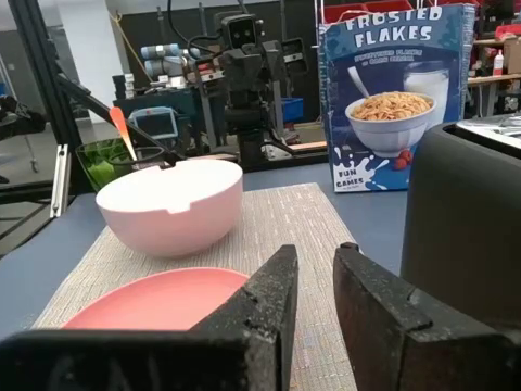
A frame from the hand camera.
Q1. With 20 cm more along my pointing direction, would I still be short of the cereal box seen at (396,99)?
A) Yes B) No
A1. A

Q2. how much left or right till im lined up with the toaster
A) left 8.2 cm B) right 8.2 cm
A2. B

Q3. Would the gripper have to move left or right to meet the cereal box?
A) right B) left
A3. A

Q4. Forward distance along the tool axis, fingertips to the toaster?
A) 1.6 cm B) 2.8 cm C) 8.7 cm D) 5.0 cm
A4. B

